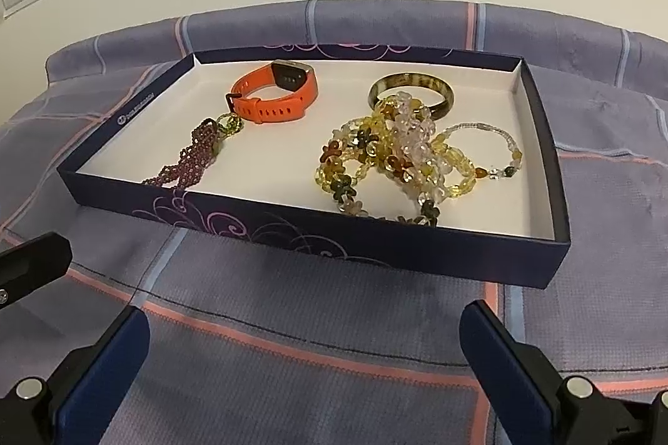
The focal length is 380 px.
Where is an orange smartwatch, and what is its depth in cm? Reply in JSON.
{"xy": [288, 75], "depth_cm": 29.4}
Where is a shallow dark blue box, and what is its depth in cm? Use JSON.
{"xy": [437, 250], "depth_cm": 14.8}
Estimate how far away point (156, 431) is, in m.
0.124
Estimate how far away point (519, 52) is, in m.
0.310
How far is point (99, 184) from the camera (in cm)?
21.1
